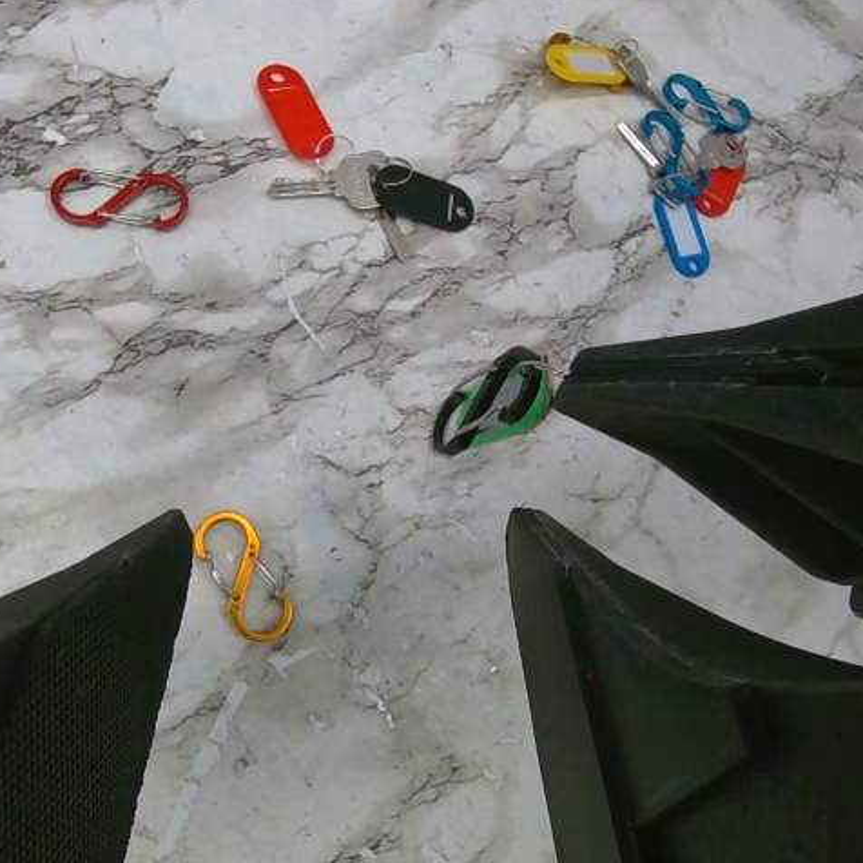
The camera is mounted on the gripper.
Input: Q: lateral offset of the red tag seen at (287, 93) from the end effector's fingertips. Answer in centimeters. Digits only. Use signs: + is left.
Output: 3.3
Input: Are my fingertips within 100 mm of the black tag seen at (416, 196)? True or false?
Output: False.
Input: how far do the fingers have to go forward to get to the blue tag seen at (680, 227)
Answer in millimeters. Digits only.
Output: 228
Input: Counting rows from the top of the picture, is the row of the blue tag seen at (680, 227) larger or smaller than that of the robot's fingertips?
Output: Smaller.
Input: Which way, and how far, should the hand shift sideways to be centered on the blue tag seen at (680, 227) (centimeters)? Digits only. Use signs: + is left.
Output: -16.0
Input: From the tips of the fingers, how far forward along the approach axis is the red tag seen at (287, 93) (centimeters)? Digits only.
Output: 23.0
